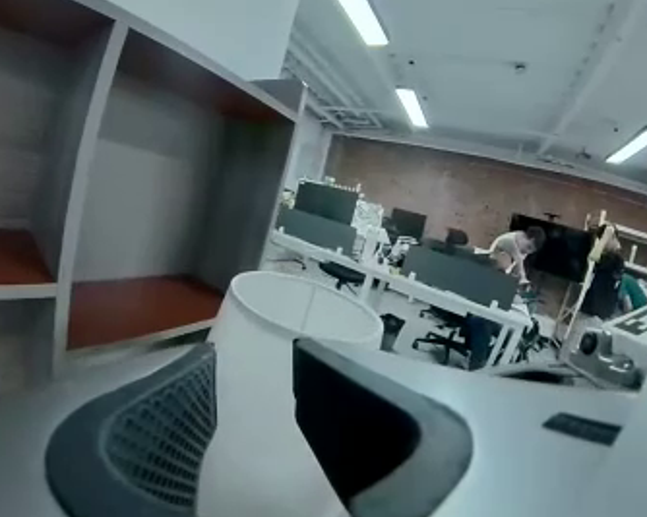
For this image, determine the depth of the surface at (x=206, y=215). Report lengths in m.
~0.44 metres
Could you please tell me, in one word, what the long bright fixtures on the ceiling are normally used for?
Lighting
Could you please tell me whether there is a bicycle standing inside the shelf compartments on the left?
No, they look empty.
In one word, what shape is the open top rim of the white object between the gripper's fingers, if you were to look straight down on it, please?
Circle
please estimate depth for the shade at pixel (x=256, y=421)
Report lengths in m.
~0.17 metres
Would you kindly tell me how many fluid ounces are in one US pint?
16 fluid ounces
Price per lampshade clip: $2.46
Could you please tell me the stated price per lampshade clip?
$2.46
